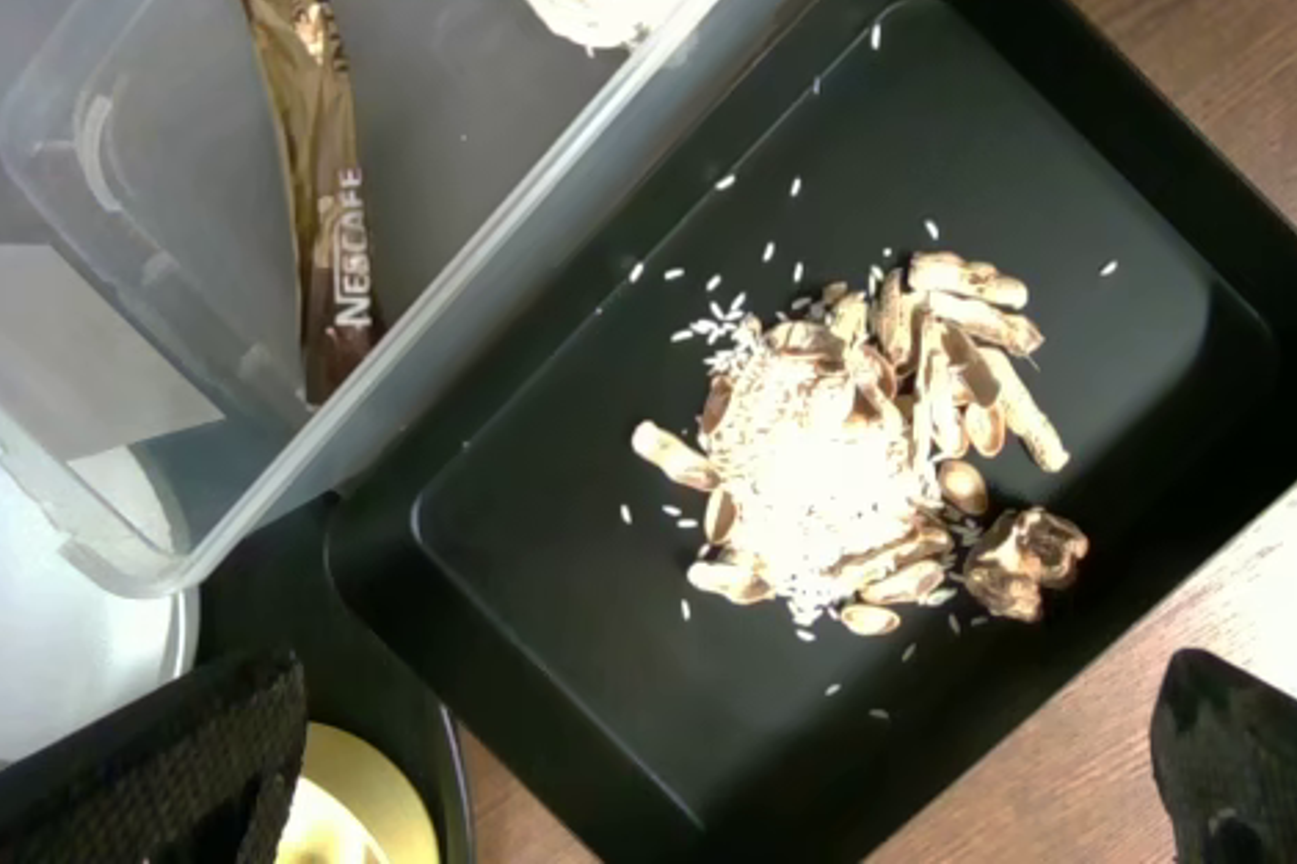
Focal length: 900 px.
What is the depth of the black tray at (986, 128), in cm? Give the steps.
True size ≈ 27.7 cm
Opposite edges: (522, 775), (1180, 118)
Apparent size = √((1180 − 522)² + (775 − 118)²) = 930 px
Distance = focal length × true size / apparent size = 900 × 27.7 / 930 = 26.8 cm
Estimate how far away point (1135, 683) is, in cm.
29.4
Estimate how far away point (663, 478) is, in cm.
30.1
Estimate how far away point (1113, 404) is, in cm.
28.4
